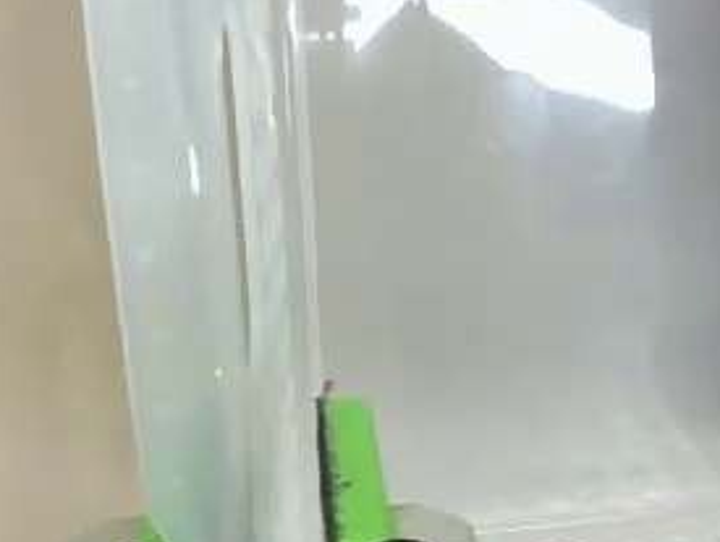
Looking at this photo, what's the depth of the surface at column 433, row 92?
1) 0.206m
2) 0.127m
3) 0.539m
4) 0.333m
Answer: 1
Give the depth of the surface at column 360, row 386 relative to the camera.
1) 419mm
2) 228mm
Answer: 2
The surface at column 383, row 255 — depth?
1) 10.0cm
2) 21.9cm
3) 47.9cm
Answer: 2
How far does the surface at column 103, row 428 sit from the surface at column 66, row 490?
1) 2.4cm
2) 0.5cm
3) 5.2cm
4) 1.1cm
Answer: 1
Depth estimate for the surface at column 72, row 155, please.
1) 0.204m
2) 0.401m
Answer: 1
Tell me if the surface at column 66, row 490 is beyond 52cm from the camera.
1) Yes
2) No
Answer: 2
